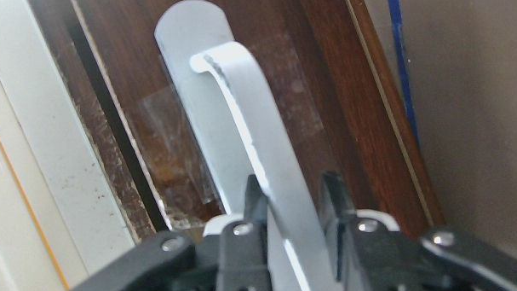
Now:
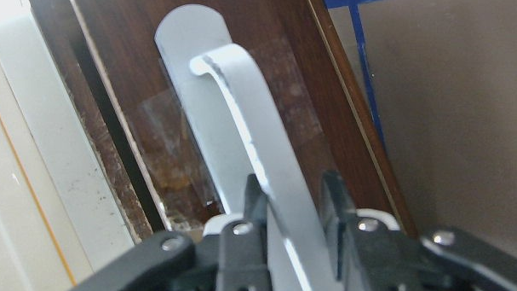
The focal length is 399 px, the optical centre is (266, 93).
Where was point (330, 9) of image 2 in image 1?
out of view
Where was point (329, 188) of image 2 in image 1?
on the gripper
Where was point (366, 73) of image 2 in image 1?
[401, 58]
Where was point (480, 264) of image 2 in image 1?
on the gripper
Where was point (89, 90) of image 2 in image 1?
[84, 74]
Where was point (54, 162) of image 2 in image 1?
[46, 155]
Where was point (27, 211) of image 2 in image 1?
[15, 210]
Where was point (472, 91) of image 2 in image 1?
out of view
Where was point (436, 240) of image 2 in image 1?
on the gripper
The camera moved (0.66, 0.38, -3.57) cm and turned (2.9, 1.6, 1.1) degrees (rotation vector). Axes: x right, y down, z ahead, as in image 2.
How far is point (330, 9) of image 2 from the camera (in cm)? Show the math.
In image 1: out of view, so can't triangulate
Depth ≈ 32.3 cm
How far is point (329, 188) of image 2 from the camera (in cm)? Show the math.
In image 1: it moves with the camera, so can't triangulate
Depth ≈ 13.7 cm
